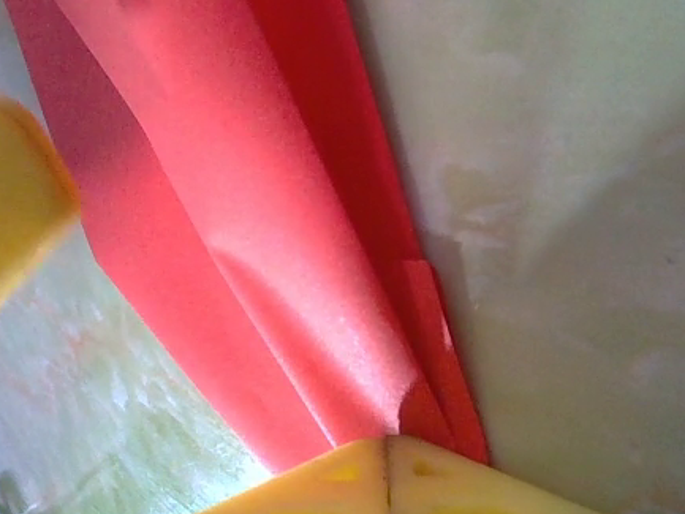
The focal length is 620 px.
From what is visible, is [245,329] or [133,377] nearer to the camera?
[245,329]

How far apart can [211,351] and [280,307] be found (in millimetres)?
35

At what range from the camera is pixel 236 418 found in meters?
0.126

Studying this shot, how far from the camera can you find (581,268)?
0.062 metres

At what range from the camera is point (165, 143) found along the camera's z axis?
0.101 m

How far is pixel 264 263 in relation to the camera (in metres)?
0.093

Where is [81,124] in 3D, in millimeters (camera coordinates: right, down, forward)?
(-53, -27, 126)

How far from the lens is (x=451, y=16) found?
62 mm

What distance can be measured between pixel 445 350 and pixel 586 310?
0.067 ft

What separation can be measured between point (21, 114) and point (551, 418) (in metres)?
0.069

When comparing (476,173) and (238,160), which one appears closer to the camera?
(476,173)

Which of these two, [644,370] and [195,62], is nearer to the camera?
[644,370]

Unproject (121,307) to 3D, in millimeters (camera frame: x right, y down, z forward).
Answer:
(-52, 12, 149)

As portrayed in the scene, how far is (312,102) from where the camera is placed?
7.5 centimetres

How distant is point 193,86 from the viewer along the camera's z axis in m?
0.088

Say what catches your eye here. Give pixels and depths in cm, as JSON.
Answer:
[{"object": "paper", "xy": [261, 192], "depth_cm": 8.7}]

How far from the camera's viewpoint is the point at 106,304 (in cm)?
15.5

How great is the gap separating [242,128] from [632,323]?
5.5 centimetres
